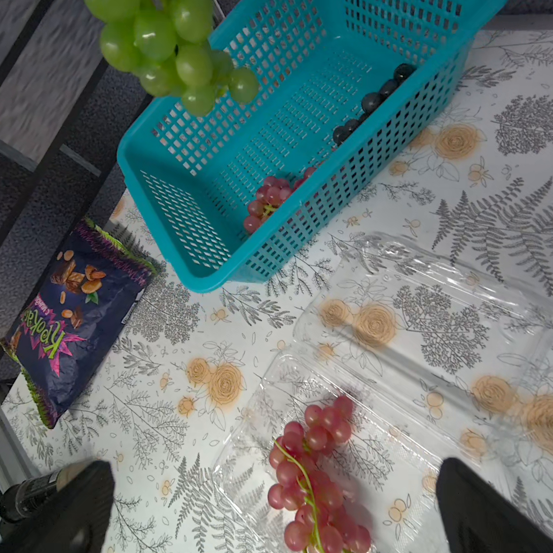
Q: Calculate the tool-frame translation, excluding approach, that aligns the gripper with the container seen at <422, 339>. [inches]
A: right by 5.3 in and down by 3.2 in
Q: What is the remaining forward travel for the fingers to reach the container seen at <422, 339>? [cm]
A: 18.6 cm
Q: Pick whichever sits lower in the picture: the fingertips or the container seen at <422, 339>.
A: the fingertips
